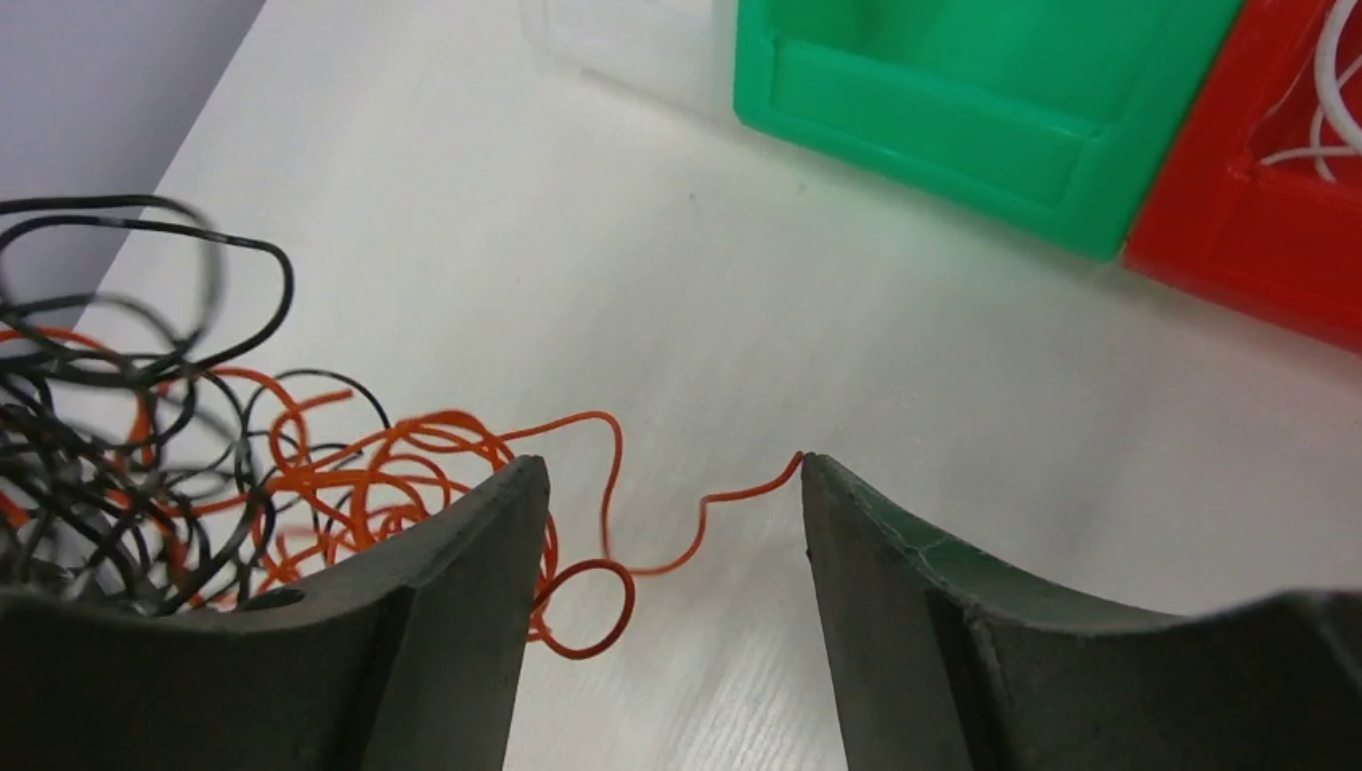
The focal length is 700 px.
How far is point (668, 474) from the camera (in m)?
0.229
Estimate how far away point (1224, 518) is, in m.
0.159
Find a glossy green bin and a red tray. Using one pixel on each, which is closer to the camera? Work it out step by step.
Glossy green bin: pixel (1009, 103), depth ≈ 16.6 cm
Red tray: pixel (1245, 236), depth ≈ 13.8 cm
Depths: 13.8 < 16.6
Answer: red tray
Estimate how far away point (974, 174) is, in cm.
17.6
